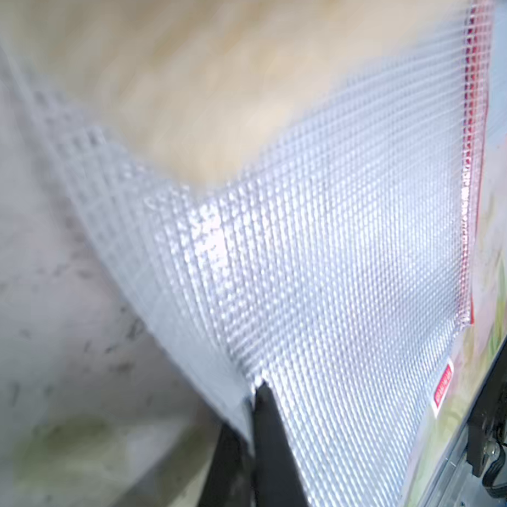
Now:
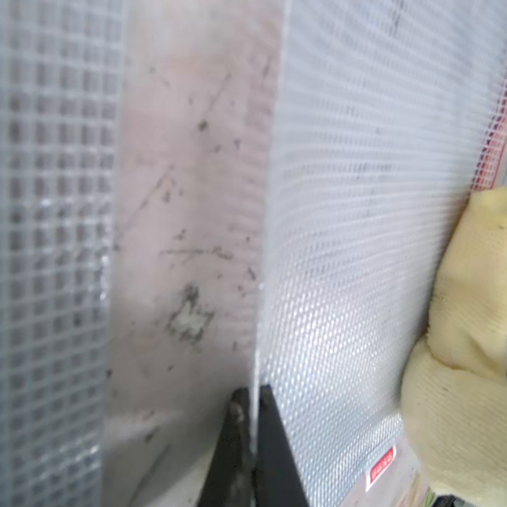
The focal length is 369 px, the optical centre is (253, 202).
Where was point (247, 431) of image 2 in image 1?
on the gripper
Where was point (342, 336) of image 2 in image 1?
[232, 219]
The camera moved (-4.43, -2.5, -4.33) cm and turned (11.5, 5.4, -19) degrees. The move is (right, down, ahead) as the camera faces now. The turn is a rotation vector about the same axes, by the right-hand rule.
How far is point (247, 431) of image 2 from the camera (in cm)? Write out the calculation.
Same point in image 1: it moves with the camera, so can't triangulate
Estimated depth ~ 7.8 cm
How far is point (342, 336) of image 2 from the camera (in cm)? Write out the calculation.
Same point in image 1: (232, 219)
Lens distortion: small, but non-square pixels can throw off triangulation
Estimated depth ~ 12.0 cm
